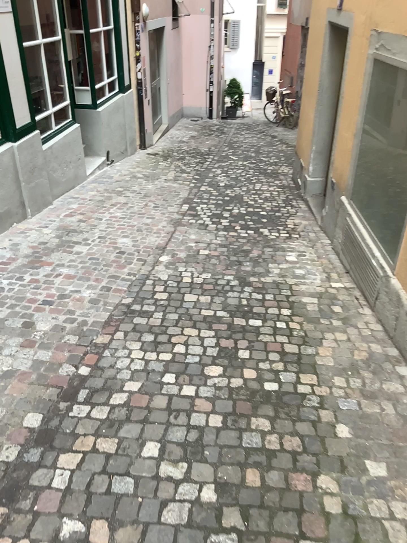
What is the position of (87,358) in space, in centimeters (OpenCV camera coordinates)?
(-68, 55, 266)

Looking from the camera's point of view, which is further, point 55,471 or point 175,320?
point 175,320

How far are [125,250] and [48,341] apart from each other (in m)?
1.47

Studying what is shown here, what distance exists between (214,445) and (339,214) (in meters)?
2.81

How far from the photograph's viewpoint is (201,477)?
1.91 m

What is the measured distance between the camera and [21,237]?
14.1 ft

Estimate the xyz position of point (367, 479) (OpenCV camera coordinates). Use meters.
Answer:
(0.70, 0.91, 1.92)

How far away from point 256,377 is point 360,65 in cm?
278

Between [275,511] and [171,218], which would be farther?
[171,218]

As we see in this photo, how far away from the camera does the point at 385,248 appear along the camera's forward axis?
316cm

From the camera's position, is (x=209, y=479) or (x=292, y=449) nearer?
(x=209, y=479)

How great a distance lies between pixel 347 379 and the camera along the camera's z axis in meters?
2.54

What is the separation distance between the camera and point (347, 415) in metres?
2.27

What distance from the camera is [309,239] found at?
453 cm

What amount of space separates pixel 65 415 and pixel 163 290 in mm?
1420

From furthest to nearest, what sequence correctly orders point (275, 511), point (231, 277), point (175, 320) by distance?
1. point (231, 277)
2. point (175, 320)
3. point (275, 511)

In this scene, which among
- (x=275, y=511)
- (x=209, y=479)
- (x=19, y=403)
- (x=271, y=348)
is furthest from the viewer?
(x=271, y=348)

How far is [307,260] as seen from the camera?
4070mm

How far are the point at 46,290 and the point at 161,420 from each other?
5.28 feet

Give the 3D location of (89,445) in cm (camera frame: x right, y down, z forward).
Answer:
(-52, 82, 205)

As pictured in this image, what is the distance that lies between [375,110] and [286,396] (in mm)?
2208

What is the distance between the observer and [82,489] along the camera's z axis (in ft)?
6.02

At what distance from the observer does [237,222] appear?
4859 mm
